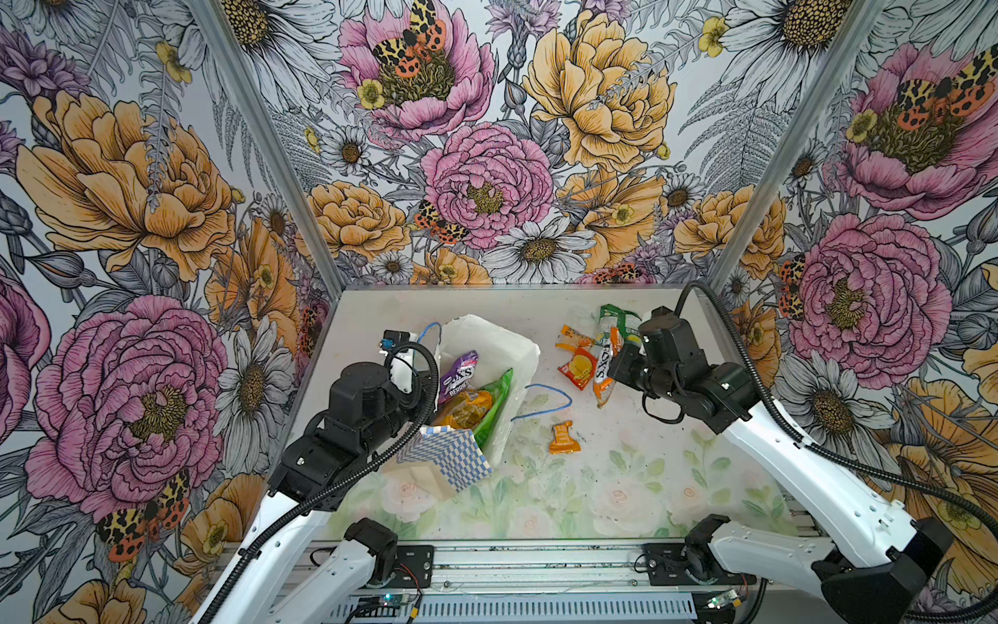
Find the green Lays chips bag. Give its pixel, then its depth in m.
(500, 389), 0.841 m
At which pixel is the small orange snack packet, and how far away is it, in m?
(562, 442), 0.905 m
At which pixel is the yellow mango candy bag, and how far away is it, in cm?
(470, 406), 83.9 cm
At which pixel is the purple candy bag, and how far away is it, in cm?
(458, 376), 86.8 cm
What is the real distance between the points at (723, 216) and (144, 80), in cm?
125.0
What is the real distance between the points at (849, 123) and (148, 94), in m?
1.25
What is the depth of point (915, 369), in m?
0.67
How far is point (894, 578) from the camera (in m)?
0.37
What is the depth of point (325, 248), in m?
1.13
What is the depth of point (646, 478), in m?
0.87
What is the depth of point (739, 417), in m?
0.47
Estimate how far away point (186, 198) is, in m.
0.68
